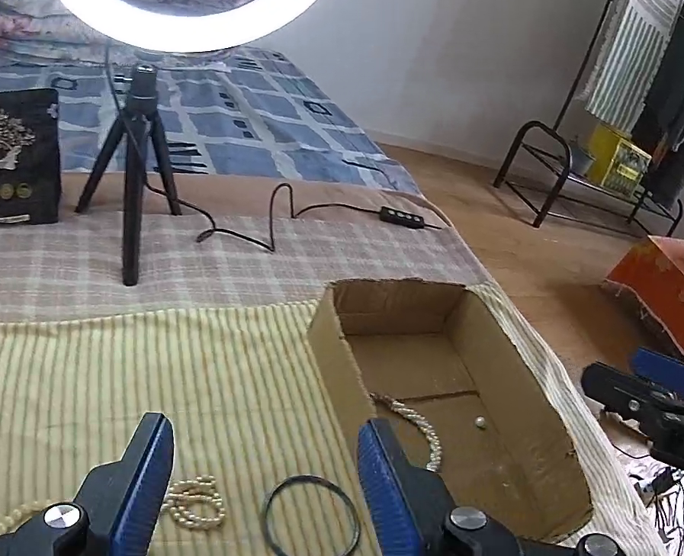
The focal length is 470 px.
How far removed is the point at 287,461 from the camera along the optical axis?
0.319 metres

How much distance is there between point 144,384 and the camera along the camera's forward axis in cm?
32.6

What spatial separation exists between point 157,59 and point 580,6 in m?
1.973

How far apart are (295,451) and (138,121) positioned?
0.315 m

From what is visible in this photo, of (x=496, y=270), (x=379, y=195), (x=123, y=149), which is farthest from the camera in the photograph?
(x=496, y=270)

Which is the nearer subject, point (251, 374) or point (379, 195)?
point (251, 374)

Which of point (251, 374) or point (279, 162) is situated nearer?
point (251, 374)

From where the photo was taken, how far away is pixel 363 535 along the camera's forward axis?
29.3 centimetres

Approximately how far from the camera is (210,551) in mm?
247

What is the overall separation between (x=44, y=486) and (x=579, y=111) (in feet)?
7.569

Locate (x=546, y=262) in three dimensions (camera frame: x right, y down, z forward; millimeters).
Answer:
(760, -64, 1626)

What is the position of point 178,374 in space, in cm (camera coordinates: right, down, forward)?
(-12.6, 7.5, 34.4)

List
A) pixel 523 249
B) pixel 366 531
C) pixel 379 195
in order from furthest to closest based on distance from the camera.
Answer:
pixel 523 249
pixel 379 195
pixel 366 531

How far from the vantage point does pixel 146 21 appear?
1.050ft

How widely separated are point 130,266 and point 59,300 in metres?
0.078

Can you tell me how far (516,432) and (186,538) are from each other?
0.970ft

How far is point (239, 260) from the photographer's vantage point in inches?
19.07

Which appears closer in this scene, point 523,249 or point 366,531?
point 366,531

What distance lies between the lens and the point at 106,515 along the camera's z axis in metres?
0.070

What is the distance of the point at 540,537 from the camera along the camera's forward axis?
32.8 centimetres

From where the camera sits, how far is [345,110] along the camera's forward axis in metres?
1.825

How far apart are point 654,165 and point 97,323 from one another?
263.0 cm

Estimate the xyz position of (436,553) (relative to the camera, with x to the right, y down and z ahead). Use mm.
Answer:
(19, 48, 72)
